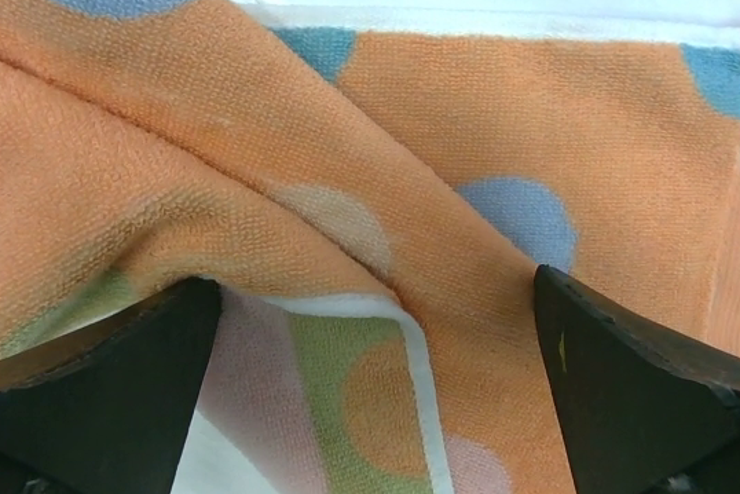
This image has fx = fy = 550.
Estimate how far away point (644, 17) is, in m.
0.146
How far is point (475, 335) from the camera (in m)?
0.151
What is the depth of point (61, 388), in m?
0.079
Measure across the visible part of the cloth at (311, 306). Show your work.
Actual size: about 13.6 cm
Endpoints: (276, 485), (371, 14)
Apparent size = sqrt((371 - 276)^2 + (485 - 14)^2) = 480 px
